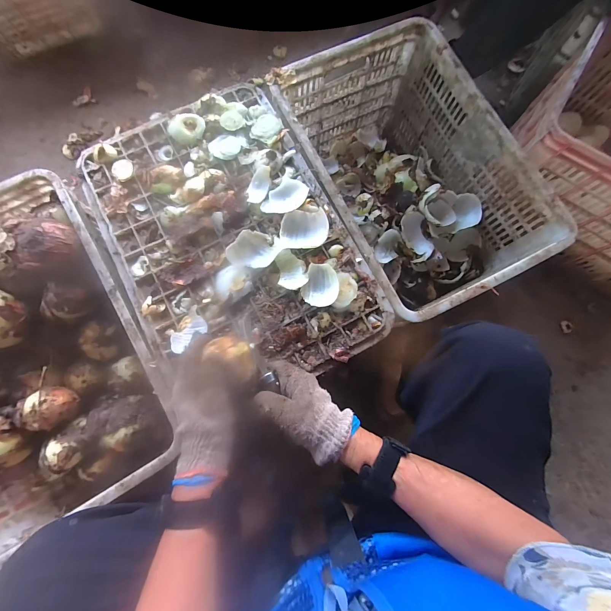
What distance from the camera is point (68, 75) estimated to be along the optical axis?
0.900 meters

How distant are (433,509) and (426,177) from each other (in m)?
0.674

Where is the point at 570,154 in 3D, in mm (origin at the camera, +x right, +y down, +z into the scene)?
(522, -298, 579)

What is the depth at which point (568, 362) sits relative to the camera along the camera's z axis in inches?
28.58

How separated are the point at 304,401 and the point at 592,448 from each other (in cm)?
75.6

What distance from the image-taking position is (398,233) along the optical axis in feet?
2.202

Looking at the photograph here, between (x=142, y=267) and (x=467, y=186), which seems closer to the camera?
(x=142, y=267)

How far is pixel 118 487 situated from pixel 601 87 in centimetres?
137.7

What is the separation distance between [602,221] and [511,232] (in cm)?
23.9

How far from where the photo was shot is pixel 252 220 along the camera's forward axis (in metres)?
0.477

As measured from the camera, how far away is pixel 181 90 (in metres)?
0.863

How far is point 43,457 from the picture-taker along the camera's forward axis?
1.537ft

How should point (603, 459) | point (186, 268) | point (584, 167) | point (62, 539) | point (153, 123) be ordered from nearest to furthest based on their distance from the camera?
point (62, 539) < point (186, 268) < point (153, 123) < point (584, 167) < point (603, 459)

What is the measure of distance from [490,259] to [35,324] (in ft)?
3.091

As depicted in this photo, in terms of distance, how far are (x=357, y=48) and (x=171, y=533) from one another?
83.1 centimetres

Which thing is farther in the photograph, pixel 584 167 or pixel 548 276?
pixel 548 276

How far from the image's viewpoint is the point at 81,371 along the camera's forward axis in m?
0.518

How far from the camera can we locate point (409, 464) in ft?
0.989

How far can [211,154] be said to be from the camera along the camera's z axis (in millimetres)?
494

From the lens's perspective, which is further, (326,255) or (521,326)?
(521,326)

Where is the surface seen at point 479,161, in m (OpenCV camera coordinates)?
(0.367, -0.304, 0.617)

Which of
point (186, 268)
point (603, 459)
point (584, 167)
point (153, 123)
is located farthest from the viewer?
point (603, 459)

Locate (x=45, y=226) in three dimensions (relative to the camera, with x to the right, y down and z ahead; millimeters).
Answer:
(-381, -115, 430)
